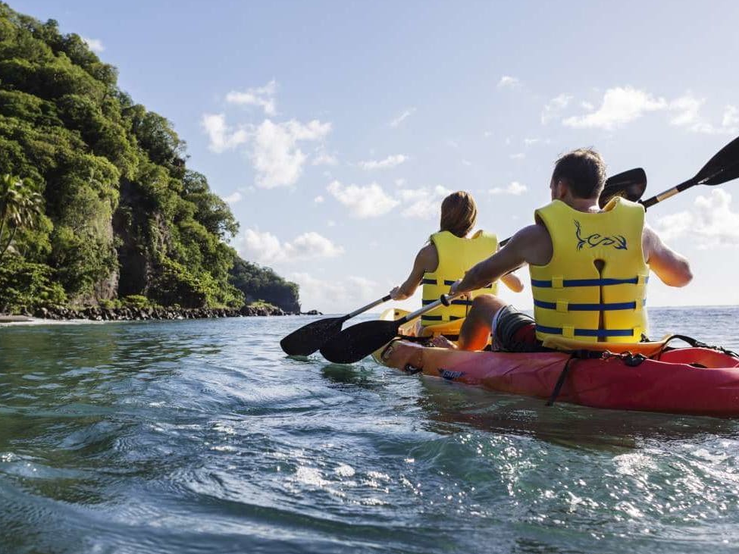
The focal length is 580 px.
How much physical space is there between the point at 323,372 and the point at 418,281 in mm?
1529

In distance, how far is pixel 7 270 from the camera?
105ft

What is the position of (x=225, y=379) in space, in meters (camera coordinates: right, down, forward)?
(-1.47, 1.05, 5.99)

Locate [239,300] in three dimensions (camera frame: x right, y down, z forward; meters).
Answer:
(-14.08, 2.57, 63.63)

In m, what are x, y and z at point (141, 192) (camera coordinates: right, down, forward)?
(-18.85, -7.02, 48.70)

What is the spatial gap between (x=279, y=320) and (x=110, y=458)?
139 ft

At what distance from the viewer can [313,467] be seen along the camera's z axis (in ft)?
8.37

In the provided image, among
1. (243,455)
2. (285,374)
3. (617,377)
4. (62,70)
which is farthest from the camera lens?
(62,70)

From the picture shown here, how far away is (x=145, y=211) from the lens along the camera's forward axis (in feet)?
159

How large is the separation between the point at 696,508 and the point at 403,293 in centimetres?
497

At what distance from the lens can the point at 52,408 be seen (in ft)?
13.4

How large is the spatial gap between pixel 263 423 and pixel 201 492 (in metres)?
1.42

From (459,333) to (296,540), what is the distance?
442cm

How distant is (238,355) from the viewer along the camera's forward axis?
935 centimetres

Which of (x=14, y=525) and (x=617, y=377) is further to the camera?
(x=617, y=377)

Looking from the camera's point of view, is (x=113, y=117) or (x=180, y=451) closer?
(x=180, y=451)

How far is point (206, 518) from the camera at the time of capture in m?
1.96

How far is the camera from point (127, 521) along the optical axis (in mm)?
1928

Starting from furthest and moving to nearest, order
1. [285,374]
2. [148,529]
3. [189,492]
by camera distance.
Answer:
[285,374] → [189,492] → [148,529]

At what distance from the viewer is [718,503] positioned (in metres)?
2.03

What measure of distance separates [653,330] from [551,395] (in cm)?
2198

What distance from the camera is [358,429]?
3393mm
